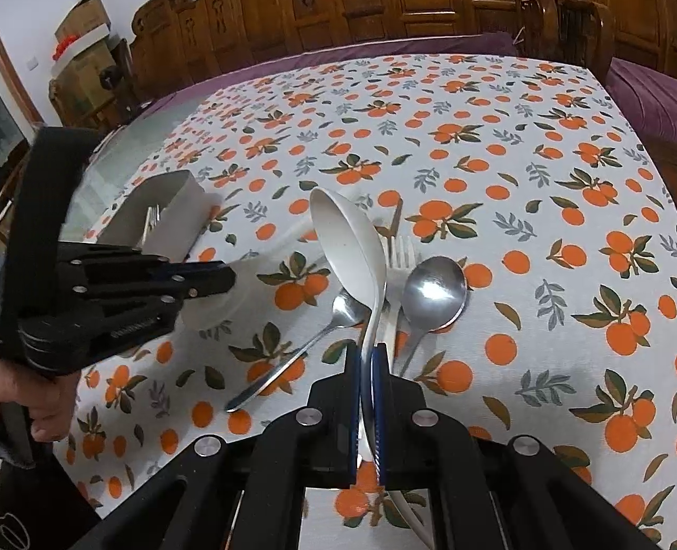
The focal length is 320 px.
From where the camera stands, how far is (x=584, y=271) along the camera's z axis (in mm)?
189

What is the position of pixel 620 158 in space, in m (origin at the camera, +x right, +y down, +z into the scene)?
(0.305, -0.130, 0.237)

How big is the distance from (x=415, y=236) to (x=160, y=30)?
1997mm

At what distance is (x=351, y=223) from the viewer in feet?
0.490

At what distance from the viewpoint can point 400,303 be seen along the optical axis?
219mm

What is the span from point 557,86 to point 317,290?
46.6cm

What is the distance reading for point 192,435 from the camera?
0.203 metres

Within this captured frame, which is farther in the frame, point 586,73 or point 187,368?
point 586,73

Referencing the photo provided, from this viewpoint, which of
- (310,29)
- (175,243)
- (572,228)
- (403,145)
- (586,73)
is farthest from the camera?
(310,29)

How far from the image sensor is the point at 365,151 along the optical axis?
0.339 metres

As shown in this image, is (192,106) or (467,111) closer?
(467,111)

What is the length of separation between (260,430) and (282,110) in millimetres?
467

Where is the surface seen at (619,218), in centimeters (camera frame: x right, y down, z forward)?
(24.3, -5.0, 20.0)

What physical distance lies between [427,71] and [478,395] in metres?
0.496

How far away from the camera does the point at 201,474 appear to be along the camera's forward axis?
58mm

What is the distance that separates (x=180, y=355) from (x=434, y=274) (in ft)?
0.703

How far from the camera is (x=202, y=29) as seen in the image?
1.177 meters

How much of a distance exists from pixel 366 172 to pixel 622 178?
27.2cm

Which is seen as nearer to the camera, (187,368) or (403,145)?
(187,368)

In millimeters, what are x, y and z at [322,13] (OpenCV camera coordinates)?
(-91, -1043, 985)

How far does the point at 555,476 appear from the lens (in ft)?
0.164

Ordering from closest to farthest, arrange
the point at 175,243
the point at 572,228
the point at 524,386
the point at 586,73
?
the point at 524,386 → the point at 572,228 → the point at 175,243 → the point at 586,73

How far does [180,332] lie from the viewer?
10.35 inches
